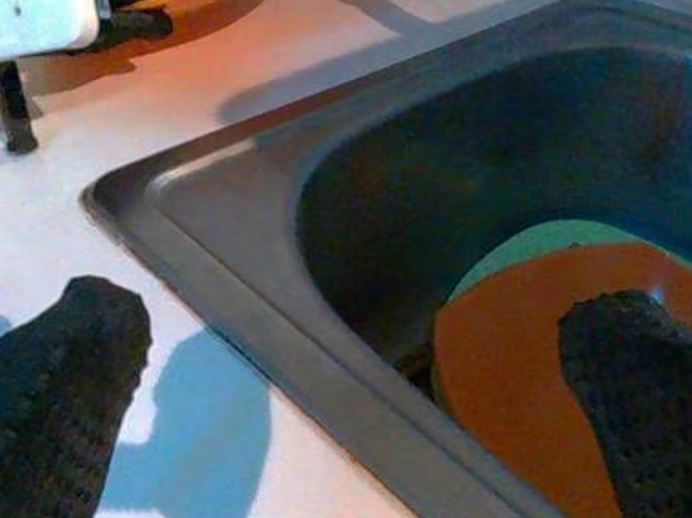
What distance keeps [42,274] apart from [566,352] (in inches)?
7.76

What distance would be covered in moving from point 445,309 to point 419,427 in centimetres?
18.8

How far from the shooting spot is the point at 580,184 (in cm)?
46.1

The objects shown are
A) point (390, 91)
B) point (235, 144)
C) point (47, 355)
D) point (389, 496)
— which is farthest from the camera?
point (390, 91)

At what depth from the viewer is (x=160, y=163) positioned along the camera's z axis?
287 mm

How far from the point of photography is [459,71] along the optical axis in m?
0.380

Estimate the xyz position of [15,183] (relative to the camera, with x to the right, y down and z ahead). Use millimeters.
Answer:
(-147, -34, 276)

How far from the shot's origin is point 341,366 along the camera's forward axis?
0.675 ft

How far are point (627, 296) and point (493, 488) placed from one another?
0.312 ft

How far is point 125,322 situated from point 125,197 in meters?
0.189

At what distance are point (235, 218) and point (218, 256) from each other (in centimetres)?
2.5

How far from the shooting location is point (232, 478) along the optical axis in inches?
6.83

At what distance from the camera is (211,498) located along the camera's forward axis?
16.9cm

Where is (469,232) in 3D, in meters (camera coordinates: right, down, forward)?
(0.082, -0.018, 0.437)

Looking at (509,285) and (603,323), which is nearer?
(603,323)

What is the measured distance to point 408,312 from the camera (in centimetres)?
41.4

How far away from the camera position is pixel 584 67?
419 millimetres

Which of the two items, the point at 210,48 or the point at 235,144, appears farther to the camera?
the point at 210,48

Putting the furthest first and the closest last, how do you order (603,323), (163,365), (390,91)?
(390,91), (163,365), (603,323)

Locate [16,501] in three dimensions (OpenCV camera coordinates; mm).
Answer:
(-33, 24, 62)

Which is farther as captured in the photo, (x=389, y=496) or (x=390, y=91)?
(x=390, y=91)

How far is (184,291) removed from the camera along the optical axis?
0.227m

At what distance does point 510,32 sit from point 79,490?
0.412 m
